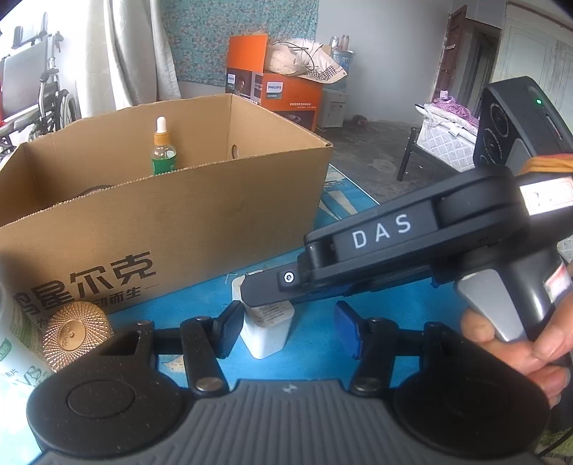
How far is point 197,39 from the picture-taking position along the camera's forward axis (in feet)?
4.673

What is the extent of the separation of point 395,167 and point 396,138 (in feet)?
2.866

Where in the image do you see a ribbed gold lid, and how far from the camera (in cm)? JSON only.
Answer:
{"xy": [75, 334], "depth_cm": 12.6}

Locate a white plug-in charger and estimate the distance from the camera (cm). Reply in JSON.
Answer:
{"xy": [266, 332], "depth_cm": 15.8}

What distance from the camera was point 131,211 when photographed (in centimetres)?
14.8

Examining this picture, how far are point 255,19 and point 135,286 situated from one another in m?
2.187

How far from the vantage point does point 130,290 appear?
18.7 cm

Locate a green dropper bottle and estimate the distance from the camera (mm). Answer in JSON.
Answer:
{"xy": [163, 150], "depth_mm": 299}

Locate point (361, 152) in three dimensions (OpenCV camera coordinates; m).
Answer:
(0.564, -0.692, 1.917)

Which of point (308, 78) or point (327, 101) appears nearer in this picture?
point (308, 78)

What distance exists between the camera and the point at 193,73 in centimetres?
159.4

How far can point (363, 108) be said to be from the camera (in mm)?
2581

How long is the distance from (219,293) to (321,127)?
230.2cm

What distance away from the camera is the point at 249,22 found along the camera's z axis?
4.926 feet

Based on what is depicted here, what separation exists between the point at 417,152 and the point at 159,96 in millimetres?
1523

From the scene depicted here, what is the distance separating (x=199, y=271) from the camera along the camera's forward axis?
21.9 cm

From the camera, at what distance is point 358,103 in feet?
8.185

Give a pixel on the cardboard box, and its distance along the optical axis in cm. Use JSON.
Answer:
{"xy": [178, 222], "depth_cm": 17.5}

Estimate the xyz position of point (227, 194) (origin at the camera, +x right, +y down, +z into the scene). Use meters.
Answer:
(-0.043, -0.034, 0.185)

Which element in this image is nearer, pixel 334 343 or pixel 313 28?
pixel 334 343

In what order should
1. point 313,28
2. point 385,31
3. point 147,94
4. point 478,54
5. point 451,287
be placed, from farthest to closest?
1. point 478,54
2. point 385,31
3. point 313,28
4. point 147,94
5. point 451,287
